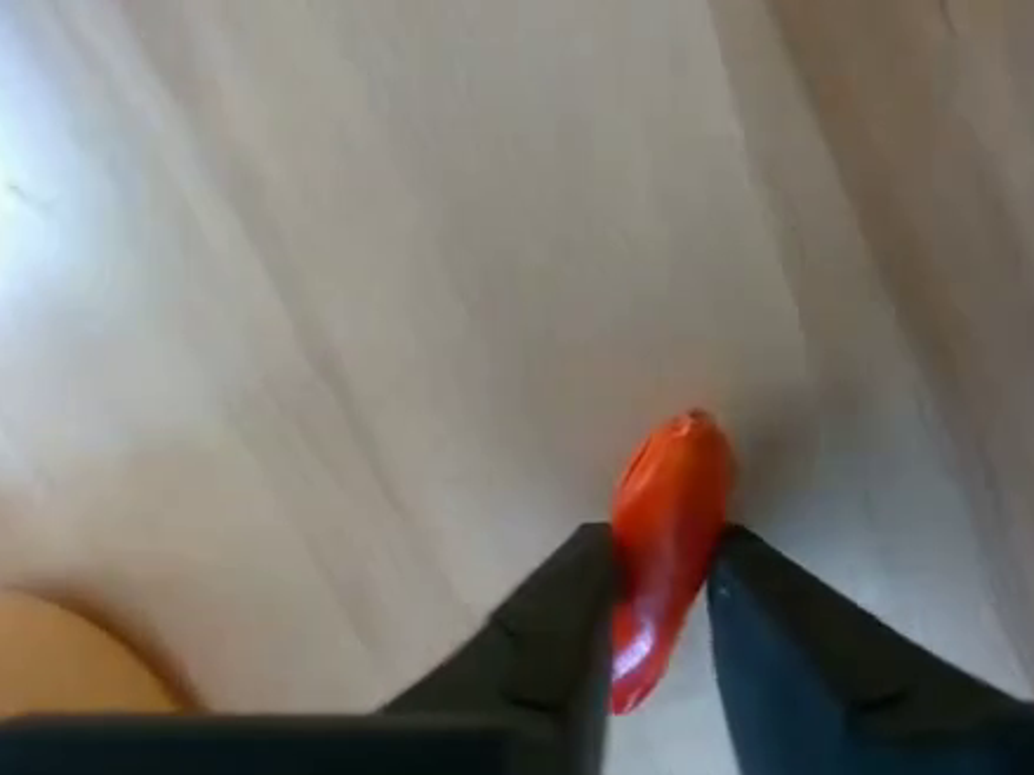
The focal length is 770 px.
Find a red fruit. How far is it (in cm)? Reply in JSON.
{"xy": [679, 474], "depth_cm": 9.6}
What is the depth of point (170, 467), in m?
0.13
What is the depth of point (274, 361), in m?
0.12
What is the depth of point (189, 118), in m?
0.10
